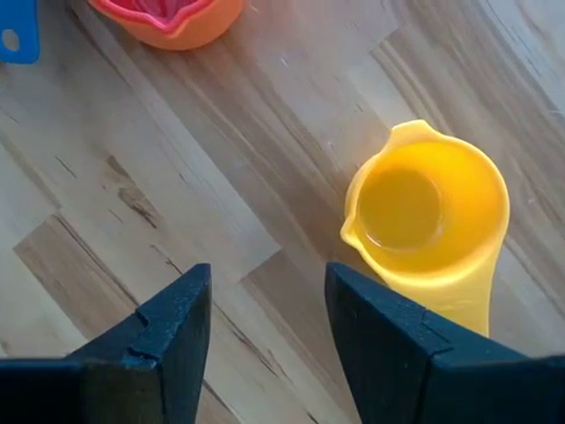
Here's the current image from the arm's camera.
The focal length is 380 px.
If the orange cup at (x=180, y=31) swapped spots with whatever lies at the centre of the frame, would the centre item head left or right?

left

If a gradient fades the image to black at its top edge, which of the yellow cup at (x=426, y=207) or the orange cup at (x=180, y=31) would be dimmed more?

the orange cup

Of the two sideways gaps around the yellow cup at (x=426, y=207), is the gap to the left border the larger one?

yes

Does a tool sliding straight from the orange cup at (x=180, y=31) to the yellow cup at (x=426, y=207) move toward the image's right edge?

yes

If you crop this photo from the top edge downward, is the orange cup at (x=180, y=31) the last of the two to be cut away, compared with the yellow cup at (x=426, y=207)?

no

